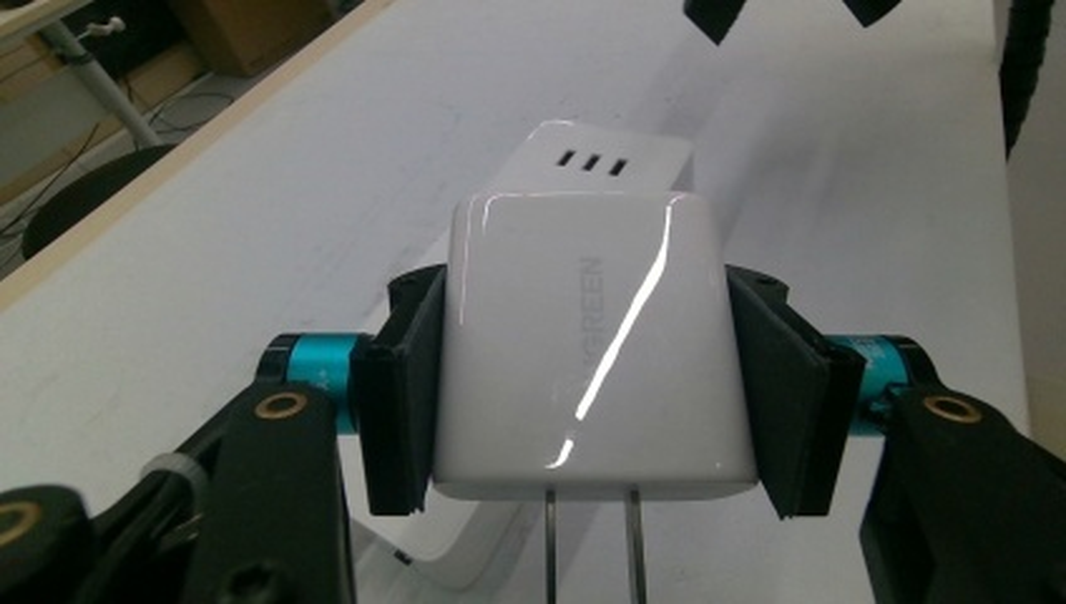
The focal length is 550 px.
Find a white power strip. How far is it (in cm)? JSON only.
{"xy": [574, 157], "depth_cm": 26.9}
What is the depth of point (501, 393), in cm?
8.9
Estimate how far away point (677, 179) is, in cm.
24.8
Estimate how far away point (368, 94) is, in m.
0.427
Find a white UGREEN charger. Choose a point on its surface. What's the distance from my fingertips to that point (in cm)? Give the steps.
Where the fingertips would meet: at (579, 338), depth ≈ 11.4 cm
White UGREEN charger: at (594, 411), depth ≈ 8.7 cm
Ahead = object depth - fingertip depth = 8.7 - 11.4 = -2.7 cm
Right of the fingertips ≈ 0.0 cm
Down from the fingertips ≈ 1.0 cm
Distance = √(ahead² + right² + down²) = √((-2.7)² + 0.0² + 1.0²) = 2.9 cm
